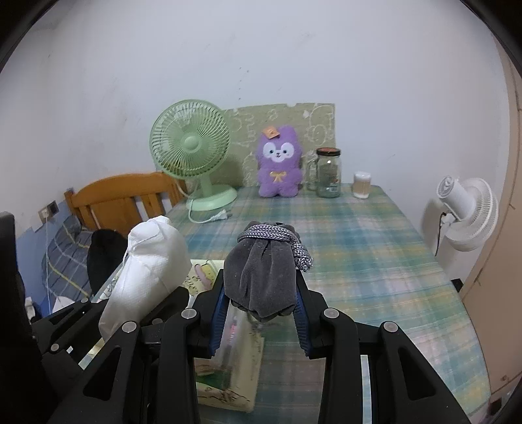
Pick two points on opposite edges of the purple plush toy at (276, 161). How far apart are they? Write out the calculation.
True size ~ 12.5 cm
Edges: (258, 162), (299, 161)
Size in the image = sqrt((299 - 258)**2 + (162 - 161)**2) = 41 px
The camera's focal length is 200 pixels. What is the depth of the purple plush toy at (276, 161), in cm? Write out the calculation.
Distance = focal length * true size / size in the image = 200 * 12.5 / 41 = 61.0 cm
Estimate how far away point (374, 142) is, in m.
0.559
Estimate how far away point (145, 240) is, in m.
0.102
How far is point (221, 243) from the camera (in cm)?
43.4
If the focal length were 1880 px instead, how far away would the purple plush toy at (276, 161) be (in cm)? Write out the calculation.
Distance = focal length * true size / size in the image = 1880 * 12.5 / 41 = 573.2 cm
